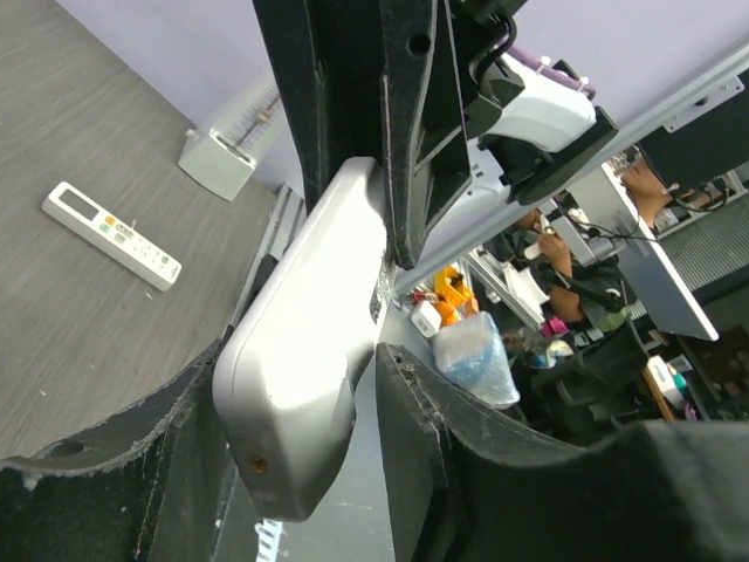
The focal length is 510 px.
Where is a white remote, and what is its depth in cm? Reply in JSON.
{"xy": [70, 207], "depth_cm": 50.2}
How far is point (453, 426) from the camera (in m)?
0.080
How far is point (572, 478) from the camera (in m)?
0.043
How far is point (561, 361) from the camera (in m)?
2.898
